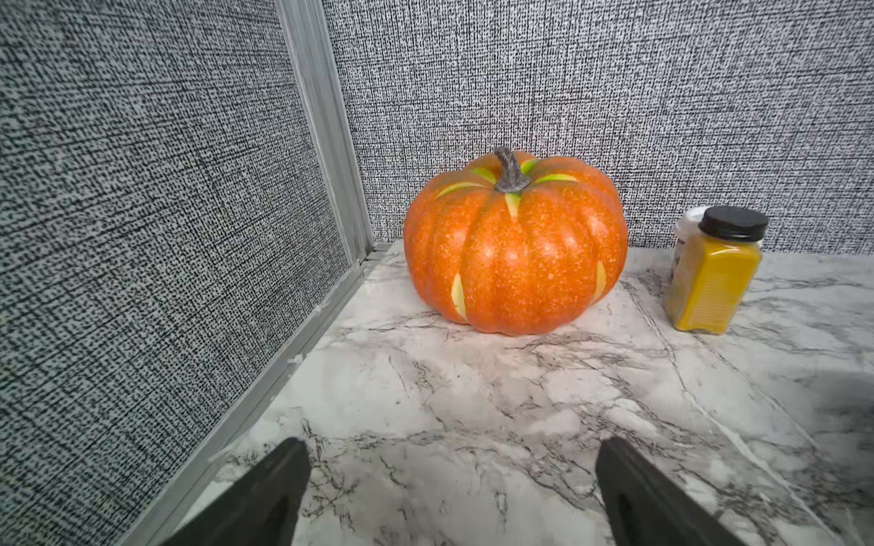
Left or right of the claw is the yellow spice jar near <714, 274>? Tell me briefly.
My answer: right.

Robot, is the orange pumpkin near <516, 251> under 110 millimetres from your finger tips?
No

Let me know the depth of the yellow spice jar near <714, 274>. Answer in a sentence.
I'd say 257 millimetres.

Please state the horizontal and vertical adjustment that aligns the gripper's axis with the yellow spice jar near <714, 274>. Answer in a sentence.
The gripper should go 225 millimetres right and 25 millimetres down.

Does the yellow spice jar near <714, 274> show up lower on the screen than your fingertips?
No.

